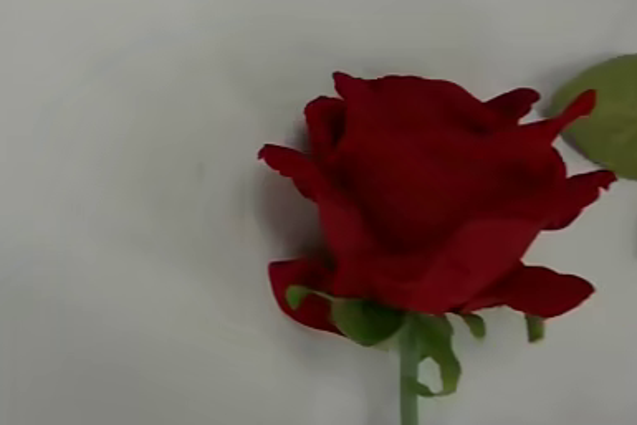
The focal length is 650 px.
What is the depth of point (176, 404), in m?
0.201
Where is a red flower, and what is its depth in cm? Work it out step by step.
Location: (399, 191)
Edges: (314, 203), (610, 184)
Apparent span = √((610 - 314)² + (203 - 184)²) = 297 px
Actual span ≈ 7.2 cm
Depth = focal length · actual span / apparent span = 650 · 7.2 / 297 = 15.8 cm
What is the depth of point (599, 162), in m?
0.227
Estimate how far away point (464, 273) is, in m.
0.147
